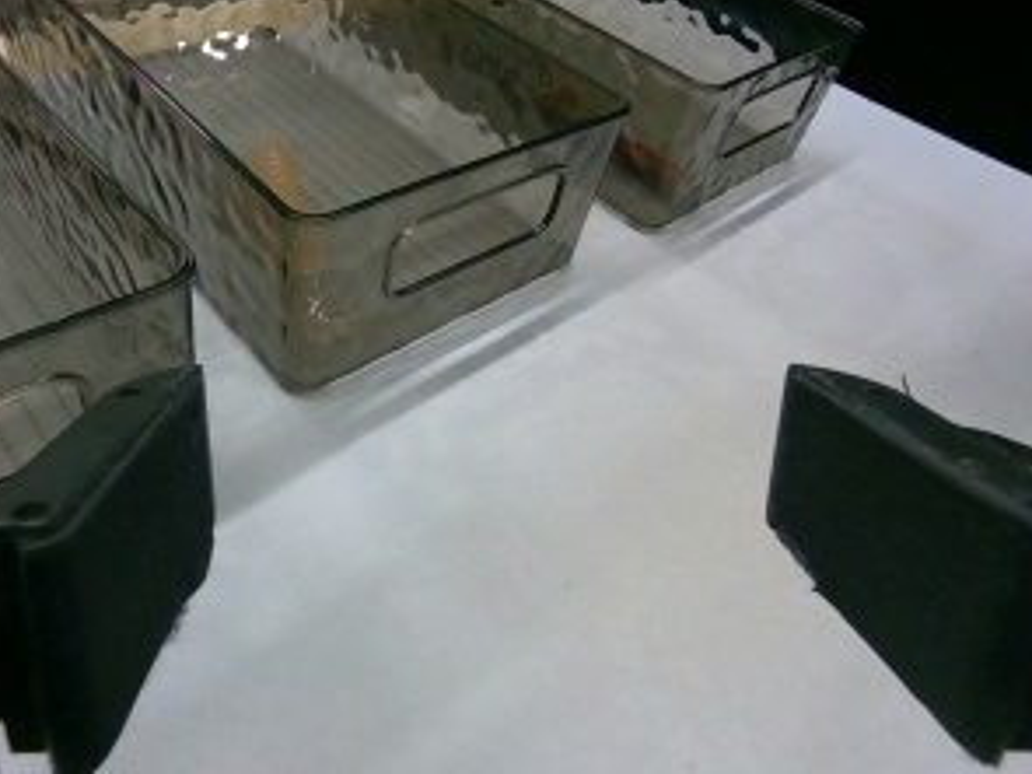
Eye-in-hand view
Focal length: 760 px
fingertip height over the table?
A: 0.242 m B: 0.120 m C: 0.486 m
B
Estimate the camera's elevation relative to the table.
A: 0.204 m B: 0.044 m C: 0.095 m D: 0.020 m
A
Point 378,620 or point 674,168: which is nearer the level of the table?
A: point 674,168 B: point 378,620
B
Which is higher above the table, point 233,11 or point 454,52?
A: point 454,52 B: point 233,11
A
